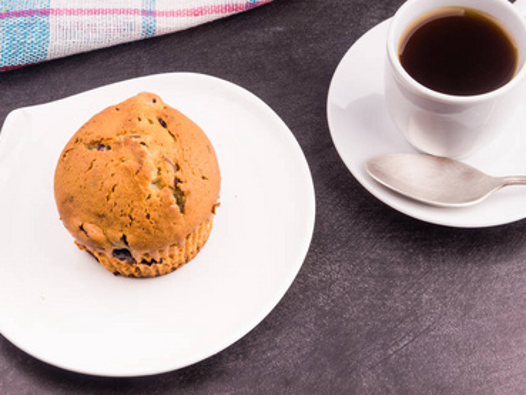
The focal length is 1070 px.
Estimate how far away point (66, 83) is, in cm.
54.0
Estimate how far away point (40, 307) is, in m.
0.457
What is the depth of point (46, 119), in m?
0.501
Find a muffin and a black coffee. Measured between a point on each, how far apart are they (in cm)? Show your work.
Muffin: pixel (138, 187), depth: about 43.6 cm
Black coffee: pixel (459, 52), depth: about 47.5 cm
Offset in the image plane: about 15.0 cm
Depth offset = 47.5 - 43.6 = 3.9 cm
Total distance = sqrt(offset in the image plane^2 + depth offset^2) = sqrt(15.0^2 + 3.9^2) = 15.5 cm
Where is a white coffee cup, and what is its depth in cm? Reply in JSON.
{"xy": [449, 110], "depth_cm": 45.3}
